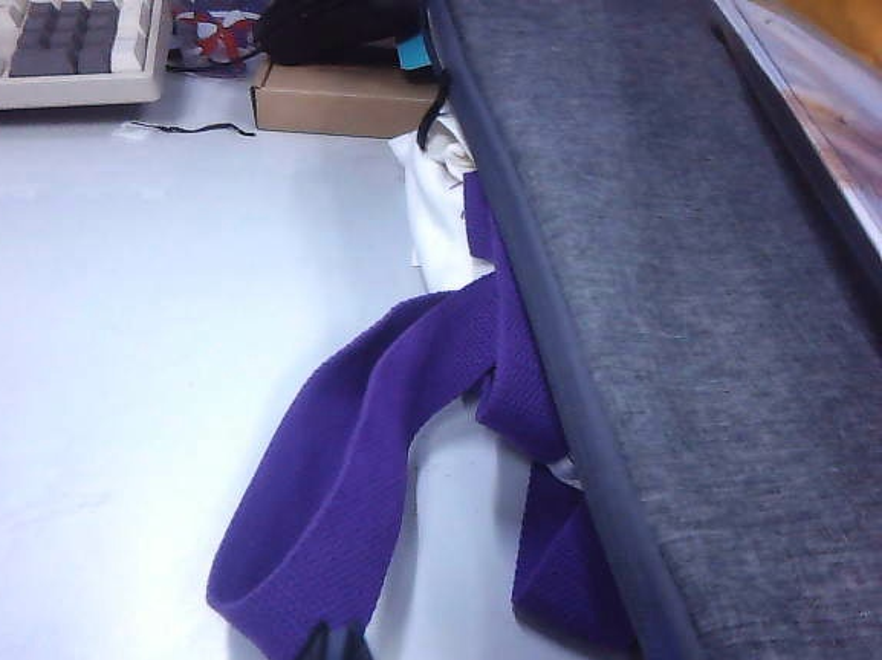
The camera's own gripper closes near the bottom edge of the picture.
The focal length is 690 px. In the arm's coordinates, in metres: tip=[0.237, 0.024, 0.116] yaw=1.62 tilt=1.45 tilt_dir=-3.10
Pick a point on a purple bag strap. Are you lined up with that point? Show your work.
Purple bag strap: at (333, 489)
Where the gripper would land if lowered straight down: below the image
Offset right in the image ≈ -0.011 m
Offset up in the image ≈ 0.087 m
Image right, in the arm's axes = (cos(yaw), sin(yaw)) = (cos(1.62), sin(1.62)) = (-0.049, 0.999)
Image up, in the arm's axes = (-sin(yaw), cos(yaw)) = (-0.999, -0.049)
Move = offset right × image right + offset up × image up = -0.011 × (-0.049, 0.999) + 0.087 × (-0.999, -0.049) = (-0.086, -0.015) m
Target = tip + move = (0.237, 0.024) + (-0.086, -0.015) = (0.151, 0.009) m
Distance to move = √((-0.086)² + (-0.015)²) = 0.087 m
Lined up (within 0.02 m)? 0.087 ≥ 0.02, so no
